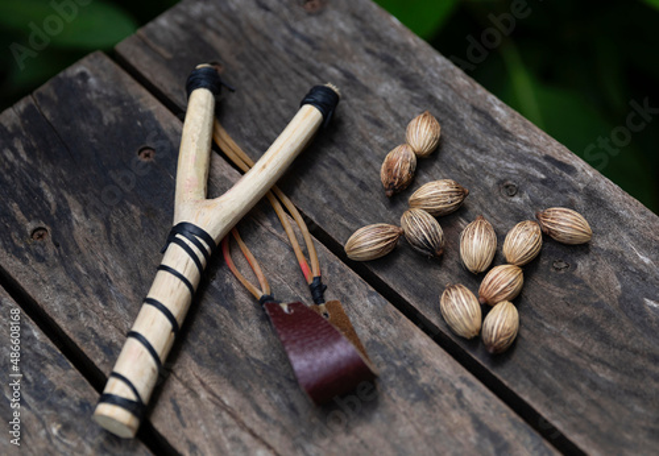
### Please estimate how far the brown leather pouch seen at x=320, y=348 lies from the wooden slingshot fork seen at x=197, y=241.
8.0 cm

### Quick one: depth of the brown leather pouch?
44.4 cm

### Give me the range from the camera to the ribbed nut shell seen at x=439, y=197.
49.1 cm

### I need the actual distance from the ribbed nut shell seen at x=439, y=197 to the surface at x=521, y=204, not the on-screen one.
4.3 cm

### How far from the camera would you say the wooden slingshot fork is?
47.5 cm

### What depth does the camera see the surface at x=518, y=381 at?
45.2 cm

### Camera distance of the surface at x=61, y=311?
48.0 cm

